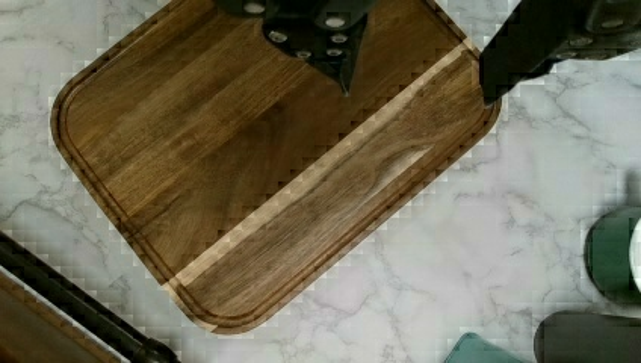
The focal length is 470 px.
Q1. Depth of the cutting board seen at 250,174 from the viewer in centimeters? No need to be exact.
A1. 46 centimetres.

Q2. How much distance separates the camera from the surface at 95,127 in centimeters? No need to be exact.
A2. 47 centimetres.

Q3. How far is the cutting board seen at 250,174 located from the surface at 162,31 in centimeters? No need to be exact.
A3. 18 centimetres.

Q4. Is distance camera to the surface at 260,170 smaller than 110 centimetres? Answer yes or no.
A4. Yes.

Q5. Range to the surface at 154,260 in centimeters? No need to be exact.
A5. 45 centimetres.

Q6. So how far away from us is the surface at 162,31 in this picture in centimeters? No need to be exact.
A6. 48 centimetres.

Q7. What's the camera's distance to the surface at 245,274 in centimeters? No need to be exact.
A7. 45 centimetres.

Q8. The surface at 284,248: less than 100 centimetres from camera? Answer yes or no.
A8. Yes.

